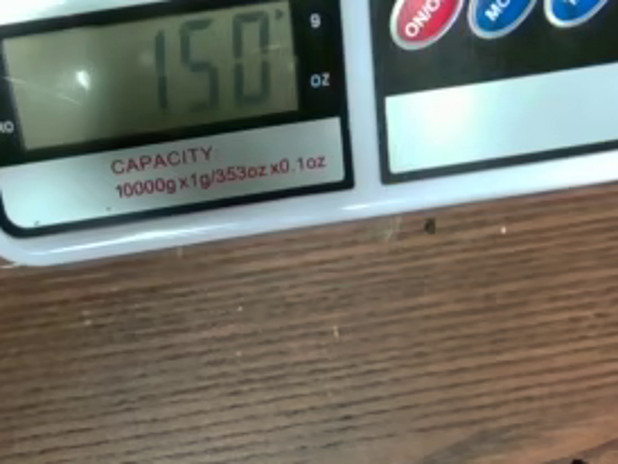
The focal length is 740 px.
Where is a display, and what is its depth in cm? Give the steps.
Pixel: (145, 77)
Edge pixels: (15, 94), (294, 55)
Apparent size = √((294 - 15)² + (94 - 55)²) = 282 px
True size ≈ 5.1 cm
Depth = focal length × true size / apparent size = 740 × 5.1 / 282 = 13.4 cm
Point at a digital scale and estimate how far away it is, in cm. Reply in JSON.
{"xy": [265, 43], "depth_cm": 13.1}
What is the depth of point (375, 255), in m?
0.16
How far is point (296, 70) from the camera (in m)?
0.13
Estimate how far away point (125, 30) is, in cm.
12.9
